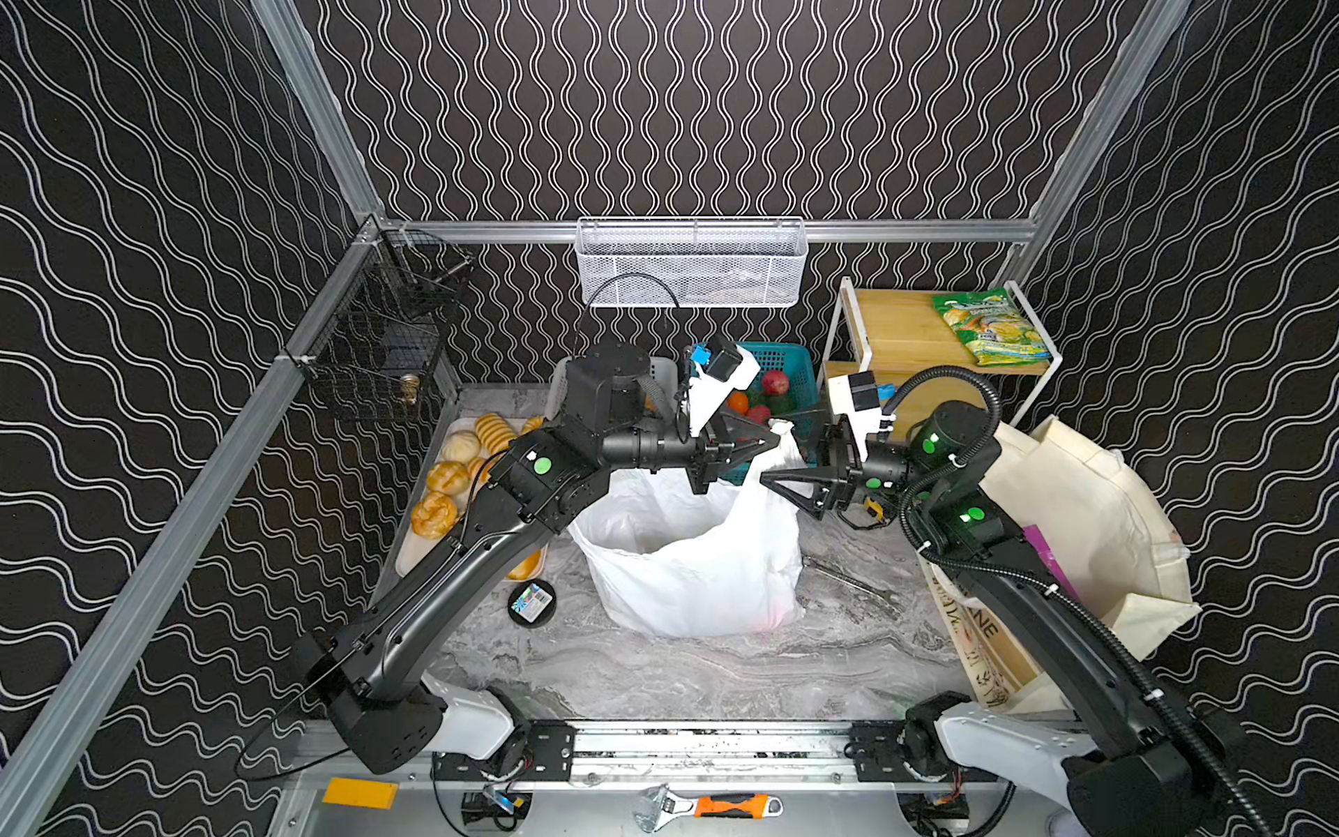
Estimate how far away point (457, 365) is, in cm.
123.4
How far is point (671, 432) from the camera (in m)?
0.504
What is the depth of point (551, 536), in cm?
46.0
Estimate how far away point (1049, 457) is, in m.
0.790
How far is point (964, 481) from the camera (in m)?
0.521
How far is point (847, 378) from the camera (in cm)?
53.5
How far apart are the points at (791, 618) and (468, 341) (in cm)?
89.1
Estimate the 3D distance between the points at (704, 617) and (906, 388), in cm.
47.1
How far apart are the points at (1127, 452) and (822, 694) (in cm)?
57.1
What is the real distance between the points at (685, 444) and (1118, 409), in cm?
70.3
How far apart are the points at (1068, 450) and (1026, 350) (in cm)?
16.3
